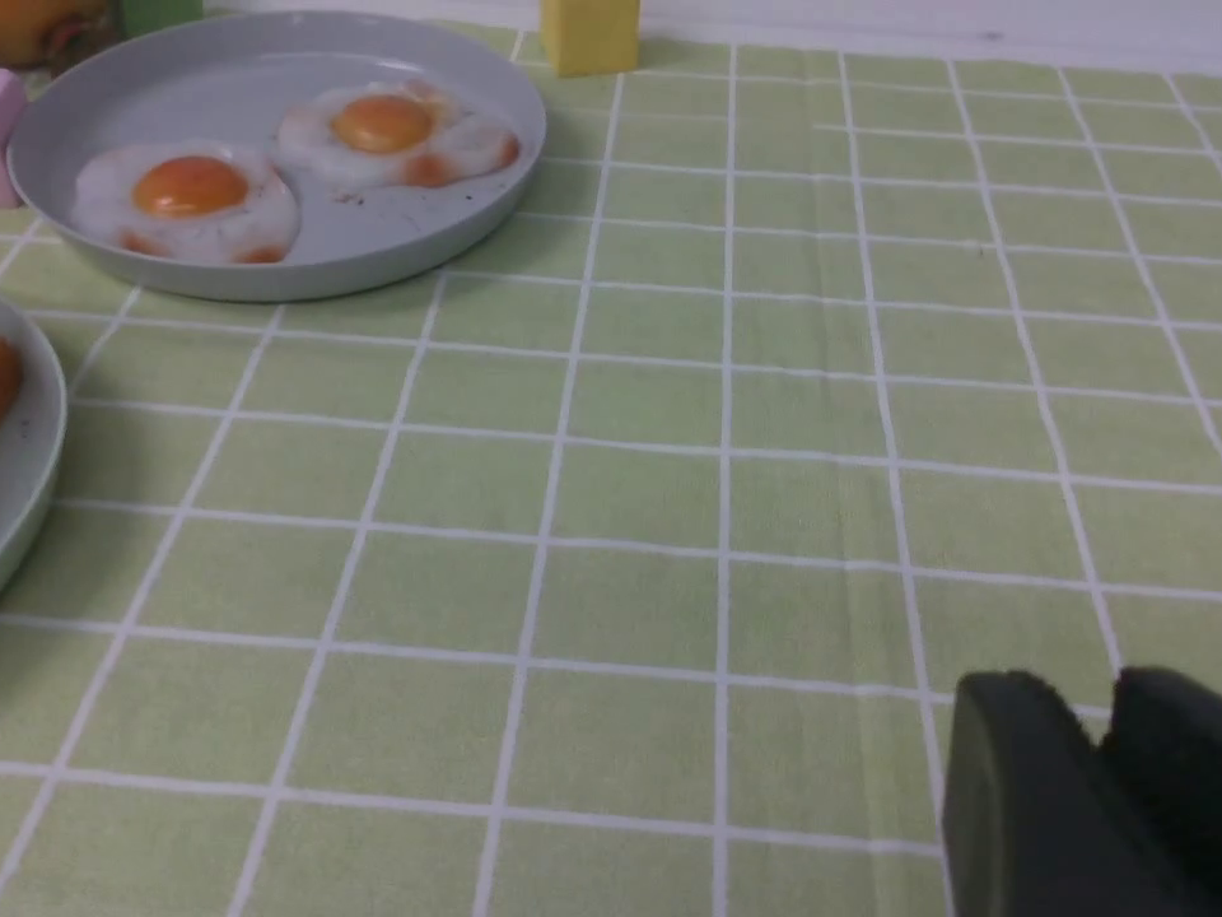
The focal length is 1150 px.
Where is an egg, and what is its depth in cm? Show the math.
Pixel: (185, 201)
Edge pixels: (76, 183), (299, 215)
Size in pixels = √((299 - 76)² + (215 - 183)²) = 225 px
Physical size ≈ 7.9 cm
Distance = focal length × physical size / size in pixels = 1150 × 7.9 / 225 = 40.4 cm
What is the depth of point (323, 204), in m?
0.410
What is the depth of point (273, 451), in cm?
32.5
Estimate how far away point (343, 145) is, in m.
0.431
